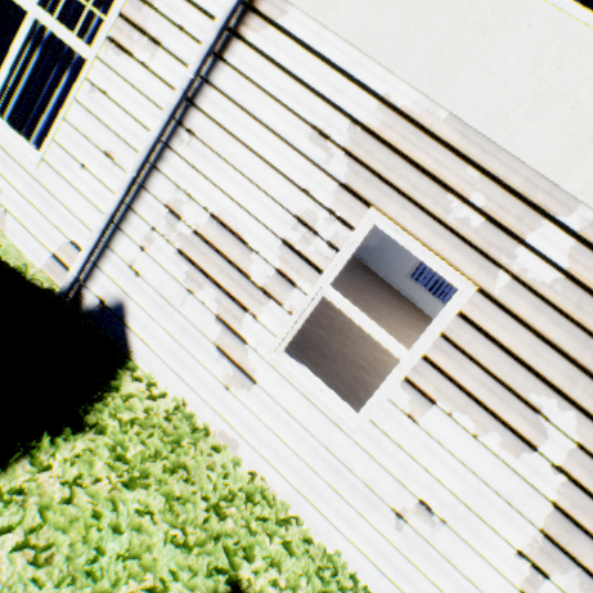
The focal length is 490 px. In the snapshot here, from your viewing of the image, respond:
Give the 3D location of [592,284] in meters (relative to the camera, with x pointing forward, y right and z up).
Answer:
(3.30, 2.10, 0.09)

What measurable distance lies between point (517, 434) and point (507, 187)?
1846mm

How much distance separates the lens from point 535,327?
3488mm

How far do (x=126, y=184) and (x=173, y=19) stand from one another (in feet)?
5.09

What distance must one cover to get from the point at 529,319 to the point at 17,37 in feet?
18.4

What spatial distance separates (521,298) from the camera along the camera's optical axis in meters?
3.50

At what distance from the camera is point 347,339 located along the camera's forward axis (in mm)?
8570

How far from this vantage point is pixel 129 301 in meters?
4.89

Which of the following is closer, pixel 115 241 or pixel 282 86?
pixel 282 86

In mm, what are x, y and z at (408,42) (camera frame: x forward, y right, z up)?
(3562, 869, 1975)

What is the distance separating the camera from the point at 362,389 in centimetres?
731

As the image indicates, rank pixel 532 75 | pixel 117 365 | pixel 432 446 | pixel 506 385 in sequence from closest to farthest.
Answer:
pixel 532 75 < pixel 506 385 < pixel 432 446 < pixel 117 365

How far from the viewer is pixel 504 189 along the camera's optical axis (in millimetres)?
3438

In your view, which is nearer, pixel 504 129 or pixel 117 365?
pixel 504 129

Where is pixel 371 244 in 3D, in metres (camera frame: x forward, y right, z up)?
(14.02, 2.22, 1.56)

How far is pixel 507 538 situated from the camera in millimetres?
3778

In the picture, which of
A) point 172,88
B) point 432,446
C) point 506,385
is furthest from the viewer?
point 172,88

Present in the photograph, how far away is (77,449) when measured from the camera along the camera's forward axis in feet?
12.2

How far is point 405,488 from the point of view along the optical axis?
4.05 m

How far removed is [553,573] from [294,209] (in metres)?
3.42

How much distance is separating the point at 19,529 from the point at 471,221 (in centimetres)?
349

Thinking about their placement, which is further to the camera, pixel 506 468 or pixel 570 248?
pixel 506 468

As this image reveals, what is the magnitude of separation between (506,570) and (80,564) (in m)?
2.98
